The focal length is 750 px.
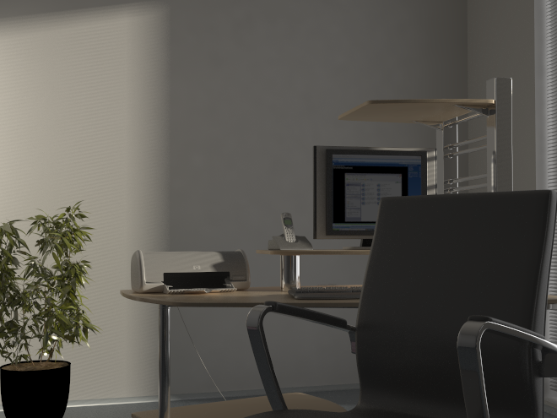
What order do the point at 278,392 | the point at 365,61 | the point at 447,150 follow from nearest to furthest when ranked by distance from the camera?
the point at 278,392 < the point at 447,150 < the point at 365,61

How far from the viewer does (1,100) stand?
4259mm

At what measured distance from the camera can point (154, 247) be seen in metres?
4.41

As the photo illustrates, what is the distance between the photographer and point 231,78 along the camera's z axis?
456cm

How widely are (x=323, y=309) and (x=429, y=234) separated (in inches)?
111

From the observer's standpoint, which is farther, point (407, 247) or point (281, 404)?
point (407, 247)

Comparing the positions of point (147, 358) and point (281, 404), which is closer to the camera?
point (281, 404)

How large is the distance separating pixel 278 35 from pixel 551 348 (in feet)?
11.2

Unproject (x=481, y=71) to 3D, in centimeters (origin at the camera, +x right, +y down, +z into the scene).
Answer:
(130, -88, 474)

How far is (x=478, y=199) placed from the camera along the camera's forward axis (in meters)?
1.82

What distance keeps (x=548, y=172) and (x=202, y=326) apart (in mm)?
2183

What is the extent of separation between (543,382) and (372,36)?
347 cm

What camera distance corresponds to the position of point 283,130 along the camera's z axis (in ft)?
15.2

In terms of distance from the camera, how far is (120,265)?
4.37 meters

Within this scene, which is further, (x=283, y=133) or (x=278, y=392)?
(x=283, y=133)

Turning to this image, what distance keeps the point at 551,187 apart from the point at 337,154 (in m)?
1.72

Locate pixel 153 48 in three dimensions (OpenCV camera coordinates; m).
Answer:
(-0.73, -0.94, 4.46)

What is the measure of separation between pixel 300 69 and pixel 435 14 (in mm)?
1014

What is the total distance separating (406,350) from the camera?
1816 millimetres

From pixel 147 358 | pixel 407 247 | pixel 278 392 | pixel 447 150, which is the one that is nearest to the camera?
pixel 278 392

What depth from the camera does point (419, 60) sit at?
15.9 feet

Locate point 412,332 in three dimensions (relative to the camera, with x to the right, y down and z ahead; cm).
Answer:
(33, 30, 181)

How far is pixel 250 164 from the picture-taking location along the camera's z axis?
456 centimetres
